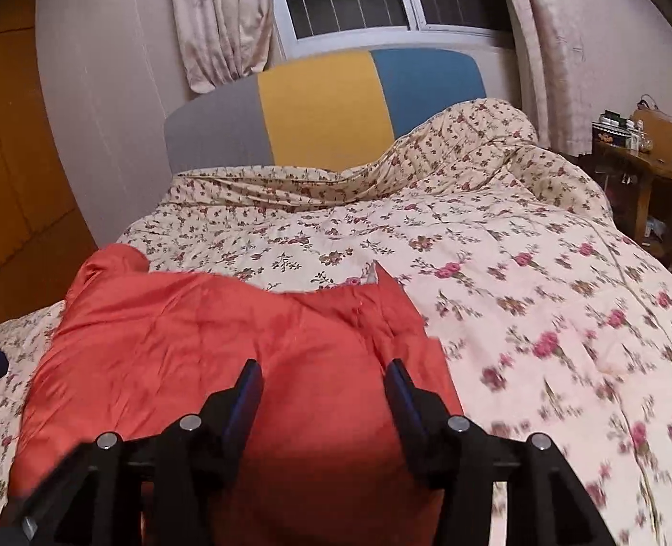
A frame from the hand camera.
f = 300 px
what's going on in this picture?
two black gripper arms are in front of a bunched-up red cloth item on a bed with floral bedding, with a grey, yellow and blue headboard and a window behind it.
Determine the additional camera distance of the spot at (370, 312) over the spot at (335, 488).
3.3 inches
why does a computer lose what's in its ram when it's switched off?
ordinary ram needs constant power to hold its data, so the contents fade once the power is cut.
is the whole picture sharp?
no, it's a bit soft overall, and the gripper at the bottom looks blurry in places.
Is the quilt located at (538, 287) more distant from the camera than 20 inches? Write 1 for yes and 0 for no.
0
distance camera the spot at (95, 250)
55.3 inches
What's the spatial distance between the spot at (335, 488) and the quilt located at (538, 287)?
10.3 inches
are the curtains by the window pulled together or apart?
they're pulled apart, one on each side of the window.
